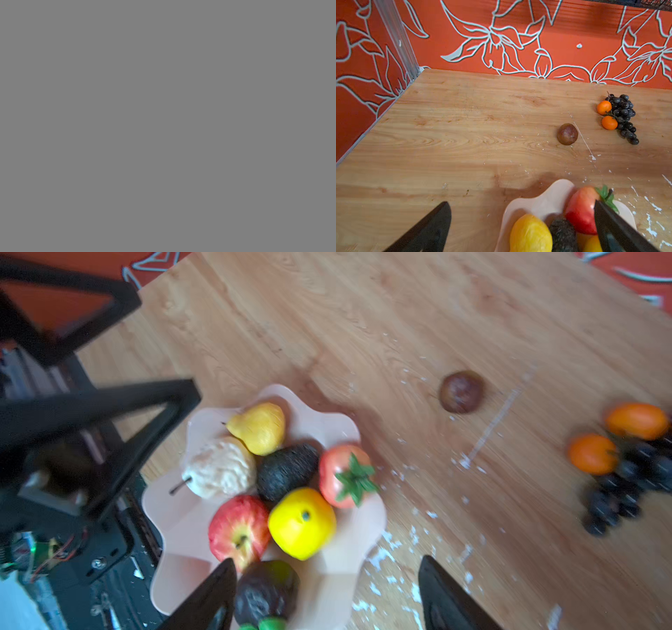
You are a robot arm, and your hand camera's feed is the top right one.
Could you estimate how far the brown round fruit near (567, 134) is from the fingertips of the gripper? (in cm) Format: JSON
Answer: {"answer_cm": 29.4}
